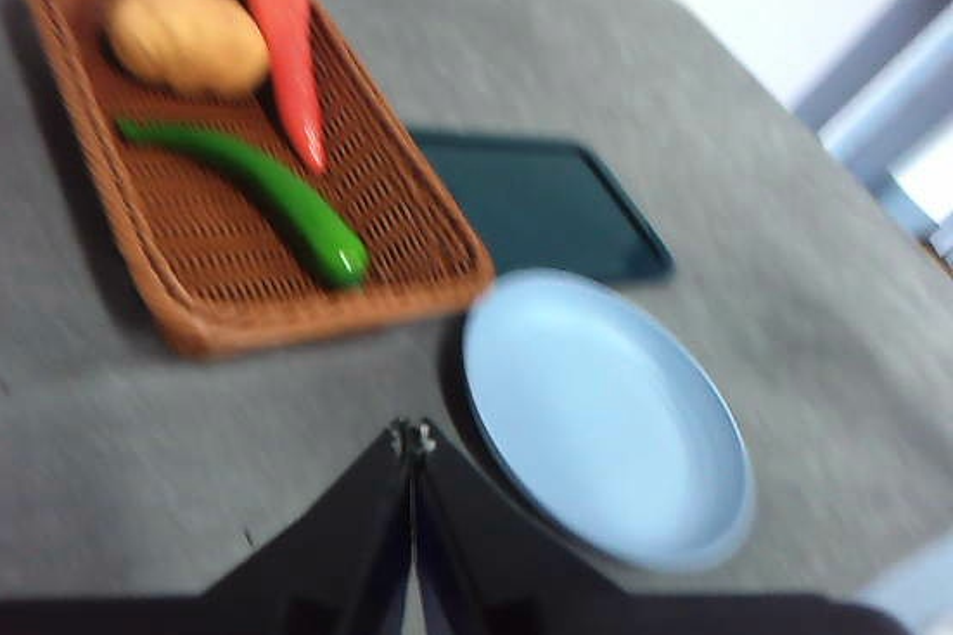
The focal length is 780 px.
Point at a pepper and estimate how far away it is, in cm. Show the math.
Location: (298, 206)
Endpoints: (167, 123), (367, 271)
Size in the image = sqrt((367 - 167)^2 + (271 - 123)^2) = 249 px
Actual size: about 14.0 cm
Distance from the camera = focal length * actual size / size in the image = 780 * 14.0 / 249 = 43.9 cm
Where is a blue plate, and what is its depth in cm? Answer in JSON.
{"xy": [607, 424], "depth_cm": 48.6}
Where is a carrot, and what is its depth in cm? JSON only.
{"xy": [287, 35], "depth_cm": 49.3}
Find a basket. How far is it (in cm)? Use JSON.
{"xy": [218, 324], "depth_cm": 32.1}
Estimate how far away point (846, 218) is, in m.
0.892
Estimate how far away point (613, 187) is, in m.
0.679
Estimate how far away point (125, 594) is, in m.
0.300
